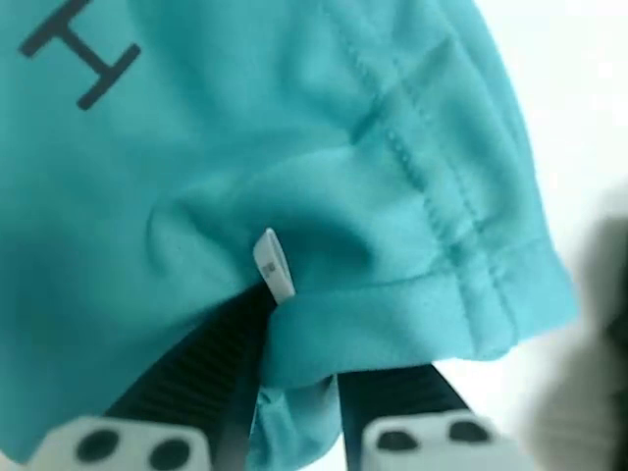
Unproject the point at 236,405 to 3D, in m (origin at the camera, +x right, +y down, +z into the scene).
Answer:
(-0.018, 0.034, 0.090)

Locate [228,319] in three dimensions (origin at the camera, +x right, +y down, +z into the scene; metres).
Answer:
(-0.024, 0.021, 0.112)

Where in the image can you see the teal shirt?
(245, 177)

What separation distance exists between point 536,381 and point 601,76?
0.280 ft

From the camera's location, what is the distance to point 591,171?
0.115 m

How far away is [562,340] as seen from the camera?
0.418 ft

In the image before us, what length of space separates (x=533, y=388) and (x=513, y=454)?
0.224 feet

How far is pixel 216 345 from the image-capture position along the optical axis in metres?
0.102

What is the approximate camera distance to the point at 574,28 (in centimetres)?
10.7

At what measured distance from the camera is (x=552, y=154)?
11.5 cm

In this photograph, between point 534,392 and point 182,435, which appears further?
point 534,392

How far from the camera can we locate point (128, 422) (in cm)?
7.5

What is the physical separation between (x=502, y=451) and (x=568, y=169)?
0.251ft

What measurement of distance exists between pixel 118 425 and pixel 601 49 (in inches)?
5.23

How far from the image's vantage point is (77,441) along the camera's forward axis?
70 millimetres

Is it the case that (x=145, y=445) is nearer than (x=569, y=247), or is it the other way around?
(x=145, y=445)

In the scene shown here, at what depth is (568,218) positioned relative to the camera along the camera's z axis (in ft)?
0.389

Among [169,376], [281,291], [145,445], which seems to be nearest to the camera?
[145,445]
